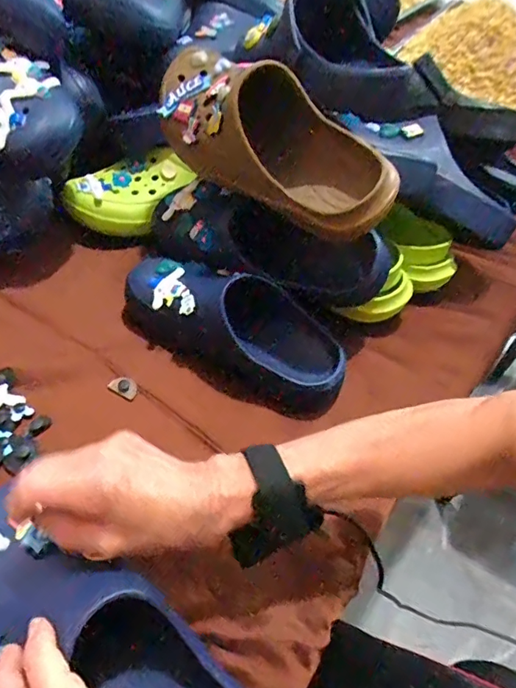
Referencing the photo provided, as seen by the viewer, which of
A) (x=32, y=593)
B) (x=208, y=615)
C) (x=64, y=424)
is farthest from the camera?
(x=64, y=424)

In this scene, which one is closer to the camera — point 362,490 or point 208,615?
point 362,490

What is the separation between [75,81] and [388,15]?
0.38m

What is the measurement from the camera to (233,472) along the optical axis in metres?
0.33

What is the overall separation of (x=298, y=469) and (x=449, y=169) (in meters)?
0.43

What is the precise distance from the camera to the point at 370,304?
1.783 feet

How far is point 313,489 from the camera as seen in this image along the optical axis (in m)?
0.32

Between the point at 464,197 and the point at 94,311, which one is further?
the point at 94,311

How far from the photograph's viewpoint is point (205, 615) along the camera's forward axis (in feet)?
1.20

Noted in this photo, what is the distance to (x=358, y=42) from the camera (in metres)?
0.57

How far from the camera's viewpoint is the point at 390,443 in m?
0.32

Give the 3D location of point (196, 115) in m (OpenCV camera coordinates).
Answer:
(-0.062, -0.232, 0.487)

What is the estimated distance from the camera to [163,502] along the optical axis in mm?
294

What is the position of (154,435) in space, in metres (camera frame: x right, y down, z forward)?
(-0.102, 0.090, 0.468)

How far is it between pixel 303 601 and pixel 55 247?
20.16 inches

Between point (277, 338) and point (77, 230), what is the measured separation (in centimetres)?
32.3

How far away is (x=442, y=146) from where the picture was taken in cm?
59.3

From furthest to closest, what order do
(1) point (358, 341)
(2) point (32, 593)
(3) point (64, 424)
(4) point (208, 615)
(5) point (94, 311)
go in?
(5) point (94, 311), (1) point (358, 341), (3) point (64, 424), (4) point (208, 615), (2) point (32, 593)

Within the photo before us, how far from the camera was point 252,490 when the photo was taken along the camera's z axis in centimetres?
30.7

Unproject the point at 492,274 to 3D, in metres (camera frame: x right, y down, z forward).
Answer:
(0.337, -0.100, 0.688)

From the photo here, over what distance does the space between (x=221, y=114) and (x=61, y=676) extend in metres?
0.44

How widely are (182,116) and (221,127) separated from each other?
2.77 inches

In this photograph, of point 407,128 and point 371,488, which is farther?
point 407,128
